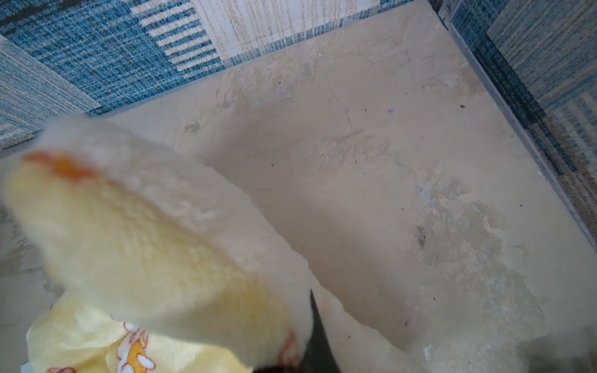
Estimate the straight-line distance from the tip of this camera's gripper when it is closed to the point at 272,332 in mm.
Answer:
32

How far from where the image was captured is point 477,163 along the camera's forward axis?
0.236m

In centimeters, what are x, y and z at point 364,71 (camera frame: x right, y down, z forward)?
(9.5, -14.5, 28.6)

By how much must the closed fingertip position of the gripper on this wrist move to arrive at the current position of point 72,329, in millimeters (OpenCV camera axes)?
(-155, 43, 50)

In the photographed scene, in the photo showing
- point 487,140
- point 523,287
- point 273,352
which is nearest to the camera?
point 273,352

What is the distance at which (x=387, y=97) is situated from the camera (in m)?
0.272

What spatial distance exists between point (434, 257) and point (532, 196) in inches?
4.72

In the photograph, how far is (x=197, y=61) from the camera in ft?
1.072

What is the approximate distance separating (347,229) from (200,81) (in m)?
0.294

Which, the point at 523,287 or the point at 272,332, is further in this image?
the point at 523,287

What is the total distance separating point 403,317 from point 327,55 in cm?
31.6

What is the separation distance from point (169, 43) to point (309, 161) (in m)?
0.252

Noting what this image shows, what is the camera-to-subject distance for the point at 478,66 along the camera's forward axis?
12.50 inches

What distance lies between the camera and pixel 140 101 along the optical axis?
1.091ft

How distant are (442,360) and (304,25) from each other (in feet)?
1.379

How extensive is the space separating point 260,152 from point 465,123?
0.251 m

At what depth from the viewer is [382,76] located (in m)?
0.280

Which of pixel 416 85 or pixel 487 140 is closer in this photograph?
pixel 487 140

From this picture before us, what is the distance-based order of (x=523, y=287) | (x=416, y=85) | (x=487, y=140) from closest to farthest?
(x=523, y=287) < (x=487, y=140) < (x=416, y=85)

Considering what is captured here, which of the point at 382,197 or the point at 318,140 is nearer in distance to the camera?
the point at 382,197

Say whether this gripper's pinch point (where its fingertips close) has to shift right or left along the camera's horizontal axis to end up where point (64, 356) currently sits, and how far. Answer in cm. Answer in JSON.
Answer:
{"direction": "left", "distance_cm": 16.1}

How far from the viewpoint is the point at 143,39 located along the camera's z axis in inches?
11.09

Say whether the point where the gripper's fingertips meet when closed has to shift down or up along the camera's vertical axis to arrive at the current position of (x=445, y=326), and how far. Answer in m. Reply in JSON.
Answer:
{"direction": "down", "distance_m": 0.076}

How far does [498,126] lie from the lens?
0.243 m

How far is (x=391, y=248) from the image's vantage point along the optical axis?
8.88 inches

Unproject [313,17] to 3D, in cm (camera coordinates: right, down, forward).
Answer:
(2.8, -23.4, 31.4)

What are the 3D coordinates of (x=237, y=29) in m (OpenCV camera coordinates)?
(-0.084, -0.209, 0.302)
